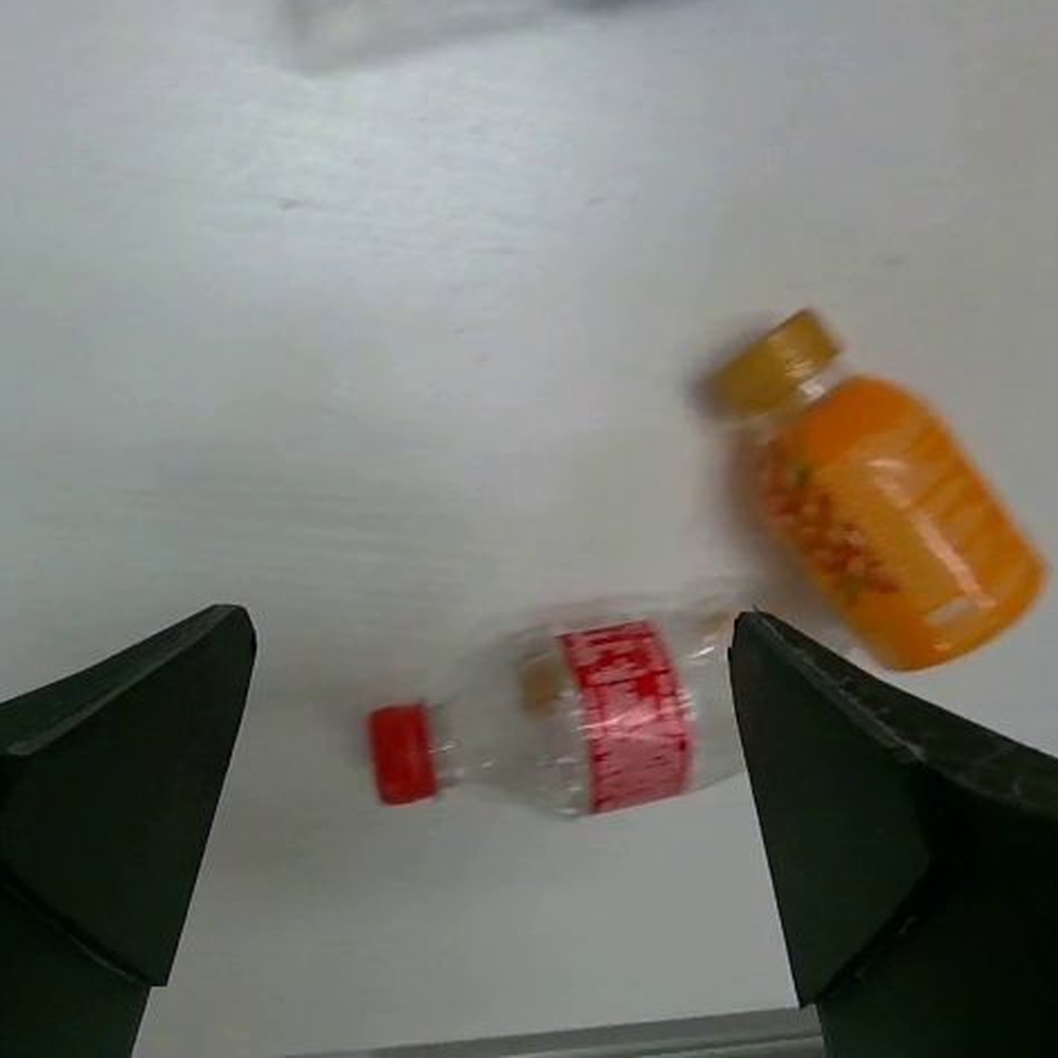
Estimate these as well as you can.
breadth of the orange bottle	5.7 cm
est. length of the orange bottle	11.5 cm
